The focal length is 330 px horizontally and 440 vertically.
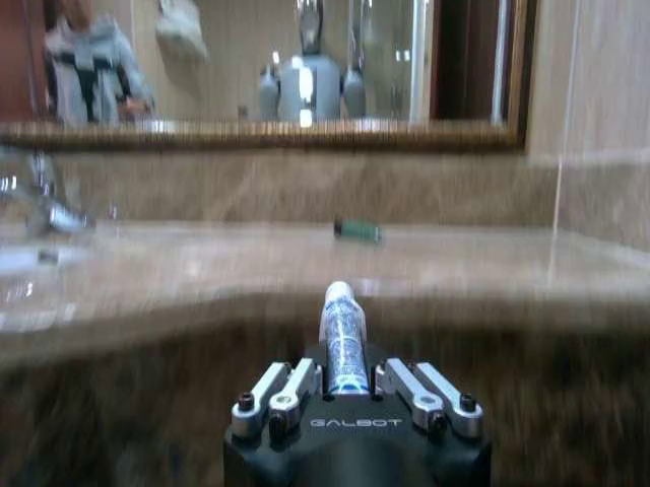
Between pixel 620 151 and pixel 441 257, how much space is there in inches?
14.64

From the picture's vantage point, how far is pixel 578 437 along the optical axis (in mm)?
424

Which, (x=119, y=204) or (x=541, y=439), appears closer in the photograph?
(x=541, y=439)

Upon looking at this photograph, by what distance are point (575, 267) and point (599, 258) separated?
89 mm

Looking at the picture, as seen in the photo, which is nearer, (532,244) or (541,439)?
(541,439)

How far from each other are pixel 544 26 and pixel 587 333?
21.52 inches

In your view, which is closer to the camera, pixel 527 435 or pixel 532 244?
pixel 527 435

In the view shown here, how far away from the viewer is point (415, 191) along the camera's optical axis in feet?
2.458

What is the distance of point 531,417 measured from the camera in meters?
0.425

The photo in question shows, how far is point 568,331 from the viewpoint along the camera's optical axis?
15.85 inches

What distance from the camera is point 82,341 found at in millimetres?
320

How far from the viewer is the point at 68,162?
79.5 centimetres

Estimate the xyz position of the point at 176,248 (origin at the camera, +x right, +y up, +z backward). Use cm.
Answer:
(-25.5, 0.5, -56.2)

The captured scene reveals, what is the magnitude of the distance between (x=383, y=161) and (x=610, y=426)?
0.514 meters

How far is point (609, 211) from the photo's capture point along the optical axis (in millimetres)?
586

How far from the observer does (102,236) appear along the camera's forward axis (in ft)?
2.185

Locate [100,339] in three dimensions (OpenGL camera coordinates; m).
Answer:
(-0.223, -0.065, -0.325)
